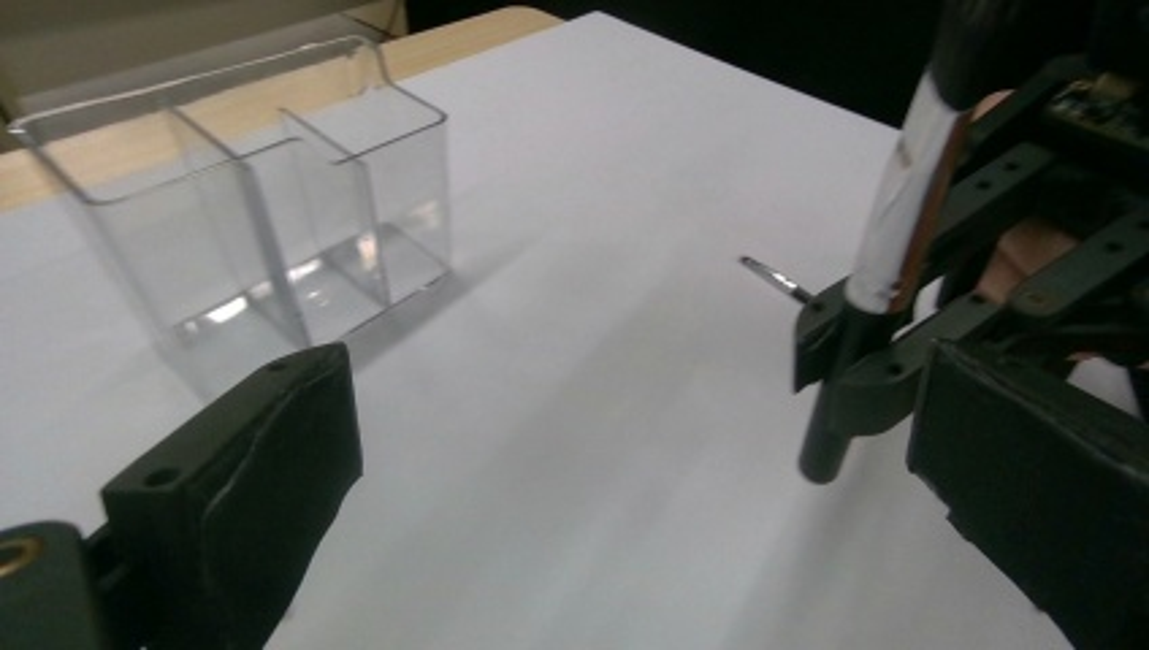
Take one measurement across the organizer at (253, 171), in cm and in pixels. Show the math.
Actual span ≈ 13.1 cm
Edges: (110, 261), (433, 107)
Span in pixels = sqrt((433 - 110)^2 + (261 - 107)^2) = 358 px
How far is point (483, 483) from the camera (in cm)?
22.6
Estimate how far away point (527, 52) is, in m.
0.497
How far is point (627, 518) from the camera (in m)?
0.223
